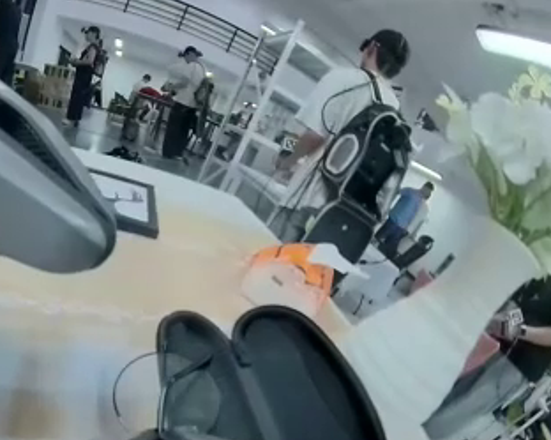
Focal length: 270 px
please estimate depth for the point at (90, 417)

About 9.8 cm.

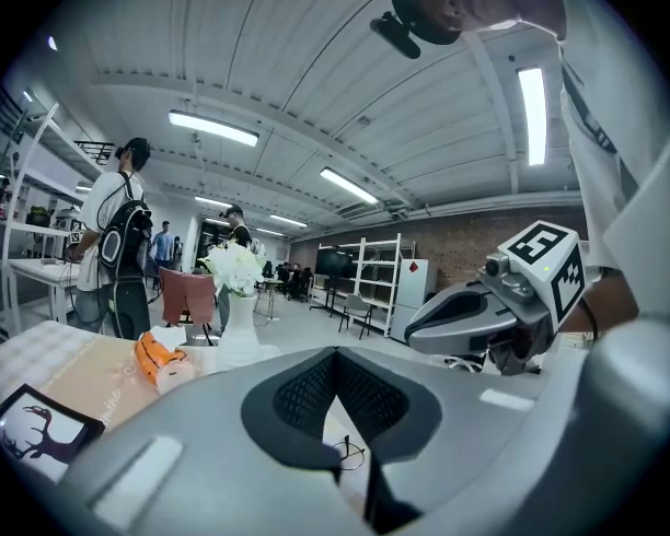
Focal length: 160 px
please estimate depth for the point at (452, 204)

About 266.1 cm.

